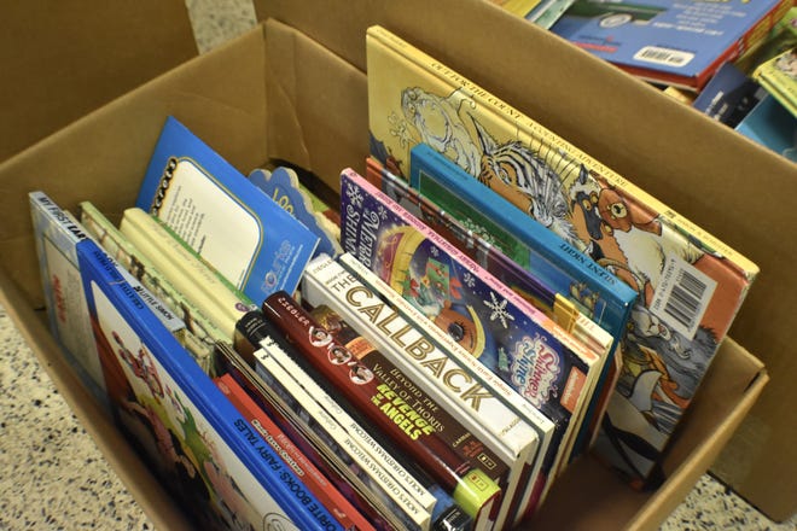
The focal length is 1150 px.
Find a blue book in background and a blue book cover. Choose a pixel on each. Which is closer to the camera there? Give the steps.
Blue book in background: at (225, 216), depth ≈ 86.0 cm
Blue book cover: at (471, 307), depth ≈ 75.2 cm
Compare the depths: 75.2 < 86.0
Closer: blue book cover
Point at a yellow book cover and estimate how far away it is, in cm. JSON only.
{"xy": [581, 219], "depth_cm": 71.7}
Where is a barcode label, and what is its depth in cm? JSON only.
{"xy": [682, 296], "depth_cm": 68.6}
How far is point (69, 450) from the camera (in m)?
0.786
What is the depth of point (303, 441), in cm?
69.7
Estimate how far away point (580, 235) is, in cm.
72.7
